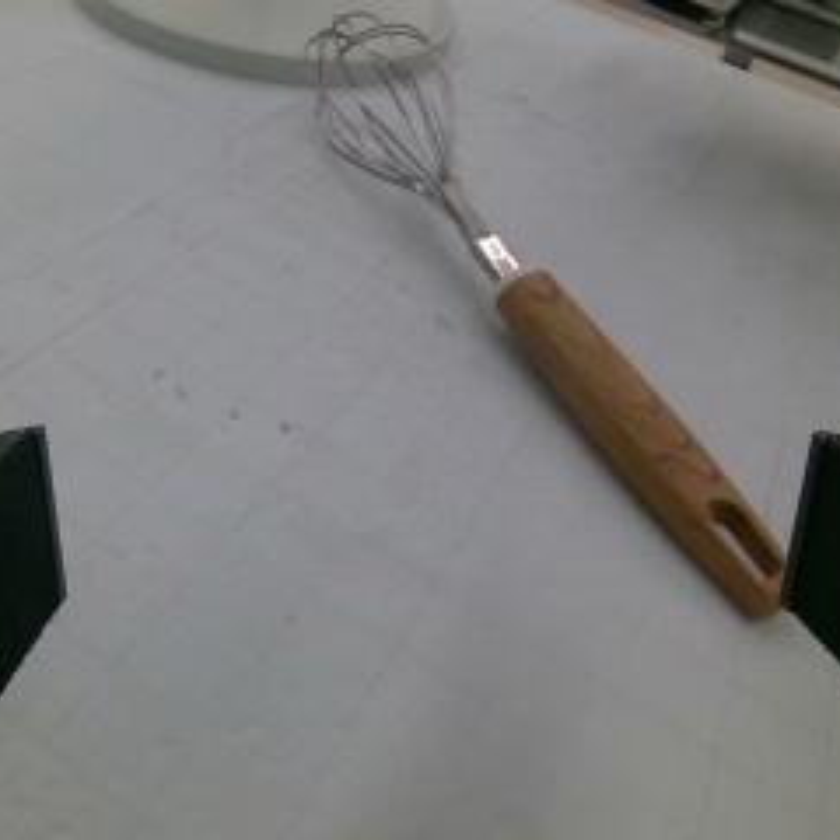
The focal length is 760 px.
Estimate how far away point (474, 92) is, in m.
0.409
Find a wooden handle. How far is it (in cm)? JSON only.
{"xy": [631, 425], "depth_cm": 21.8}
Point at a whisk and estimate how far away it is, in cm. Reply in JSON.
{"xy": [386, 110], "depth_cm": 36.9}
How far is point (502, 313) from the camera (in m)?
0.252
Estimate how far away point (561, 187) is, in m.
0.350
